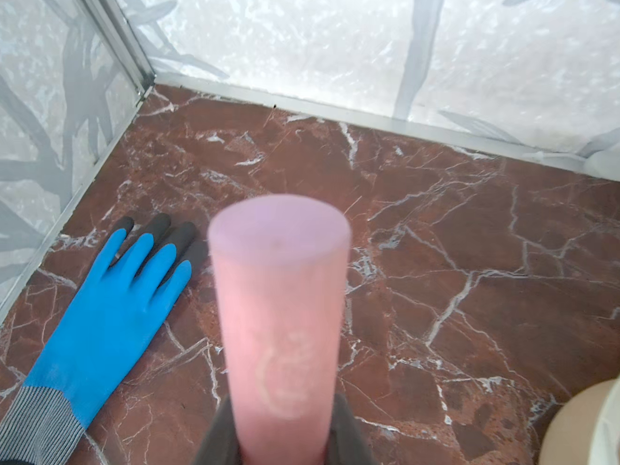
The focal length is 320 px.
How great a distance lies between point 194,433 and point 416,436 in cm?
18.7

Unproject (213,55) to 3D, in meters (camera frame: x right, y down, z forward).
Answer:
(-0.134, -0.227, 0.420)

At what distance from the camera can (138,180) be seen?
0.375m

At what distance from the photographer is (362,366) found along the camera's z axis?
28.8cm

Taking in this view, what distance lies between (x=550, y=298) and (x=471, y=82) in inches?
8.48

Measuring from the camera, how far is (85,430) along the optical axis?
0.890 ft

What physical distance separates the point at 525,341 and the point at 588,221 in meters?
0.136

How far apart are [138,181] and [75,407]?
0.759 ft

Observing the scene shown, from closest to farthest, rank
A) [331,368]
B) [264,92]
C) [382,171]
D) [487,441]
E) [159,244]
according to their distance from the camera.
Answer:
[331,368] < [487,441] < [159,244] < [382,171] < [264,92]

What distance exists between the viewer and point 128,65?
0.439 metres

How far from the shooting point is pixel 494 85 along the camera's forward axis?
1.142 ft

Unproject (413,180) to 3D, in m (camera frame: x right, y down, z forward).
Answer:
(0.111, -0.054, 0.359)

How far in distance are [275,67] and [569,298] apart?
1.285ft

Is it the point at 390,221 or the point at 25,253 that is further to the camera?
the point at 25,253

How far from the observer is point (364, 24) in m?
0.330

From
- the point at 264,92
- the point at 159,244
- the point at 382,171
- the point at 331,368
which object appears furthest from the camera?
the point at 264,92

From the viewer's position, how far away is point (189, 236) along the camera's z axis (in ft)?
1.064

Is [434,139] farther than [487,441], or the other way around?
[434,139]

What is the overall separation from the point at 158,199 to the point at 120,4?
0.250 metres

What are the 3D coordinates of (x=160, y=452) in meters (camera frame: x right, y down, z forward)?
(-0.130, 0.177, 0.264)

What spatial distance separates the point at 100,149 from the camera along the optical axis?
0.452m

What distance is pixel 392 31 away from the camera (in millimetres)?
329

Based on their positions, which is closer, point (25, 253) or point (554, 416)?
point (554, 416)
